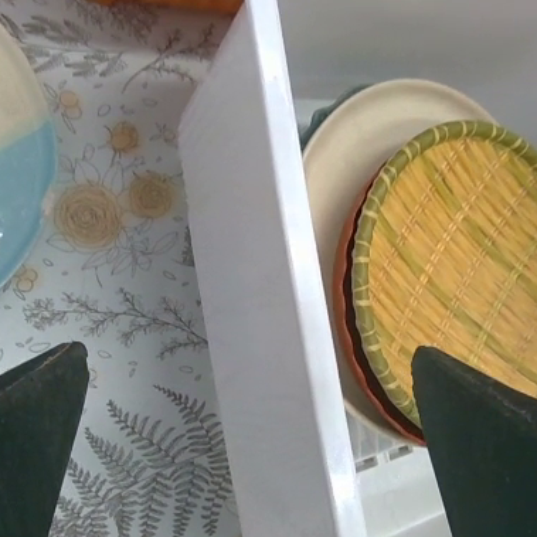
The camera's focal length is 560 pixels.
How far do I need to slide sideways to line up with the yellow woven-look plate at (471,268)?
Right 12.5 centimeters

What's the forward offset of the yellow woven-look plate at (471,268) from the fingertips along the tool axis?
13.3 centimeters

